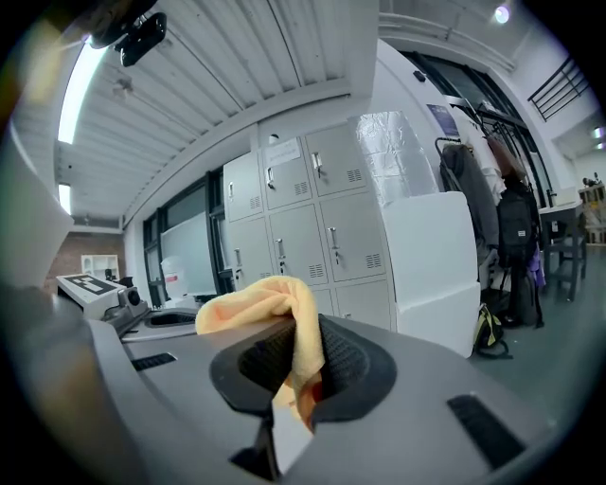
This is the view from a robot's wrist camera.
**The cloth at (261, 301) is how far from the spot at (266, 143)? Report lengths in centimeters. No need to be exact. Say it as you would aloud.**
one hundred seventy-seven centimetres

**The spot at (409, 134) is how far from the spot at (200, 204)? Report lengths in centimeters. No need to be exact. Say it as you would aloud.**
two hundred eighty-one centimetres

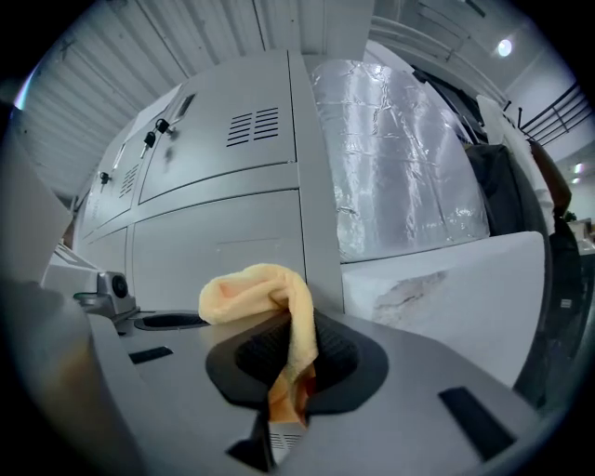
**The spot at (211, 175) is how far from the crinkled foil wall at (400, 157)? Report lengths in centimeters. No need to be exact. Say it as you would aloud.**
thirty-one centimetres

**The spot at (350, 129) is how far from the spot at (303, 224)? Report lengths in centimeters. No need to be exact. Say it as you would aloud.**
twenty-four centimetres

